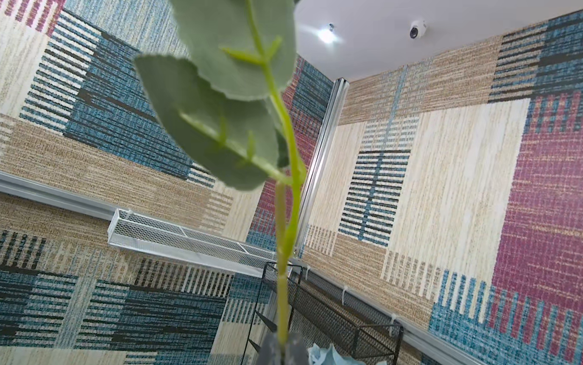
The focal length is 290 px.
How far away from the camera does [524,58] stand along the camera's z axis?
0.527 metres

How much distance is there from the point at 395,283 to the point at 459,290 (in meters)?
0.125

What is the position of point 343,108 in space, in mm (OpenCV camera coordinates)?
(160, -214, 902)

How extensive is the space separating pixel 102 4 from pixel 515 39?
31.42 inches

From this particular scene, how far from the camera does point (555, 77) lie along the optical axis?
19.03 inches

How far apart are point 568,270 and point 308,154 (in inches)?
24.60

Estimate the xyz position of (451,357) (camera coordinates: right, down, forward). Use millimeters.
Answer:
(252, 258, 456)

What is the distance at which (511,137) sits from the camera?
51.0 cm

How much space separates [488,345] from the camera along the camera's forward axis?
45.9cm

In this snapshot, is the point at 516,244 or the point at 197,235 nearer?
the point at 516,244

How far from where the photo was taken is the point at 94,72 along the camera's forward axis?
0.575 m

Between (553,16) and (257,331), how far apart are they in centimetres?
93.4

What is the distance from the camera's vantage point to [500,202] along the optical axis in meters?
0.497

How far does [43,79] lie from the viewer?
0.532m

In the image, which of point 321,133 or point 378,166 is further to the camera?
point 321,133

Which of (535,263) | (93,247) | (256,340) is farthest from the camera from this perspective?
(256,340)

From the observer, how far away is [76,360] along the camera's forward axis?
59.5cm

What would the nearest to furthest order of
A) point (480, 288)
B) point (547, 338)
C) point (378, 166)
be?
point (547, 338)
point (480, 288)
point (378, 166)

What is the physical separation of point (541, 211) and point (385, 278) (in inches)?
11.61

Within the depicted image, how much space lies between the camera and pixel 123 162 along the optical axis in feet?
2.027

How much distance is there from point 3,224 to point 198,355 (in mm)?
519

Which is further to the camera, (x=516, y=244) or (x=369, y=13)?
(x=369, y=13)

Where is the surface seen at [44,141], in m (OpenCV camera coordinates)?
(-0.478, -0.074, 0.539)
